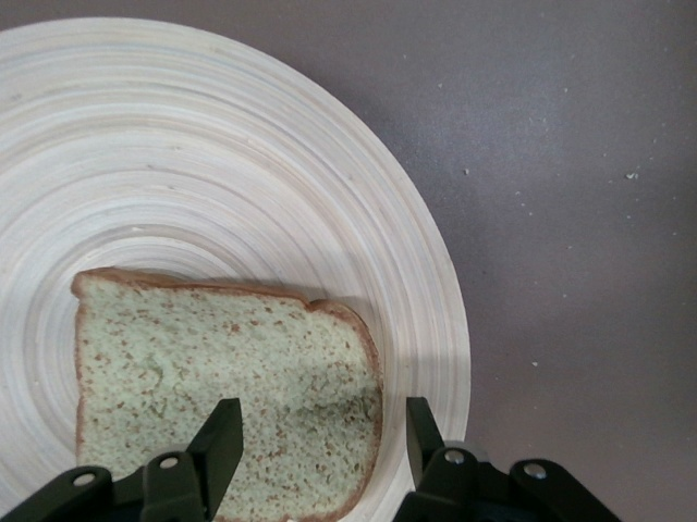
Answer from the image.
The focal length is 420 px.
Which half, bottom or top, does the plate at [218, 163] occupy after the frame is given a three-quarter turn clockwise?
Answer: bottom
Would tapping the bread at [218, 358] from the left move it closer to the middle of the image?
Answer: yes
